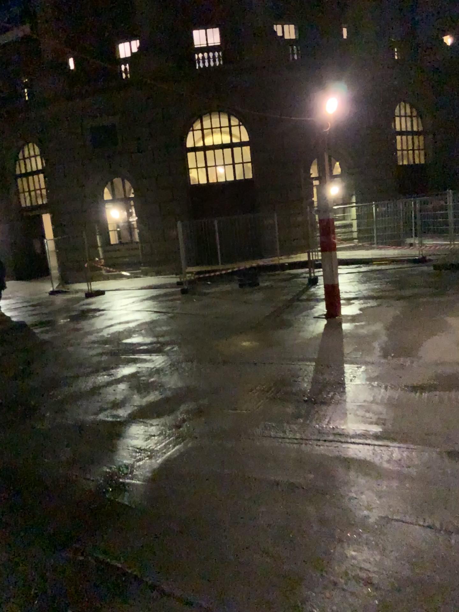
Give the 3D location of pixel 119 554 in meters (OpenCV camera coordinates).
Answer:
(-0.49, 1.14, 2.28)

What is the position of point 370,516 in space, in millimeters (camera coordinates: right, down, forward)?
(666, 1018, 2391)

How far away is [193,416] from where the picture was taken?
3.98 metres

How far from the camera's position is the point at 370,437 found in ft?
10.8

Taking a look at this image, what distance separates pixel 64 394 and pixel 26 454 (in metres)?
1.37

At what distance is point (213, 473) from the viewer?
9.82 feet

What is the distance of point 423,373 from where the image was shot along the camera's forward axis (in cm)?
443

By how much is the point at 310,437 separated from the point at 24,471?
5.98ft

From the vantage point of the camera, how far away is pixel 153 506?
2.64 m

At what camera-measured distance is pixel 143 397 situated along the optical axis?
4.53 m

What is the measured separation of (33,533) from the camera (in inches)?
99.3

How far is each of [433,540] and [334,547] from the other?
418 mm

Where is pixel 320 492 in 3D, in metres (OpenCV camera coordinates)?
(0.48, 1.00, 2.65)

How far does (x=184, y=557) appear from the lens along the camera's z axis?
220 cm

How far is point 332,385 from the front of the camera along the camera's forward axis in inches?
172

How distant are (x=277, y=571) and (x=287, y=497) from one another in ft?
1.95
